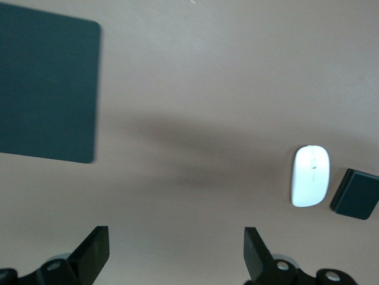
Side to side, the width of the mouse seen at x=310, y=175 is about 2.5 in.
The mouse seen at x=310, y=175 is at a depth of 14.8 in.
